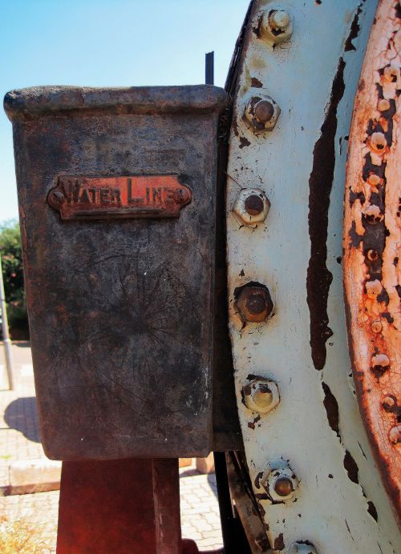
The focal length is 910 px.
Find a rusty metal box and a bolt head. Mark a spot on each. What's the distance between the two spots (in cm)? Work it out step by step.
Rusty metal box: pixel (120, 265), depth ≈ 78.8 cm
Bolt head: pixel (261, 395), depth ≈ 80.2 cm
Gap across the image ≈ 16.8 cm
Depth gap = 80.2 - 78.8 = 1.4 cm
Total distance = √(gap across the image² + depth gap²) = √(16.8² + 1.4²) = 16.9 cm
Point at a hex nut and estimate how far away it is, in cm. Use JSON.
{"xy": [280, 482], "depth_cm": 79.8}
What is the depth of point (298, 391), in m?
0.809
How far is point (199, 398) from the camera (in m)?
0.797
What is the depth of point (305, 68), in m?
0.817
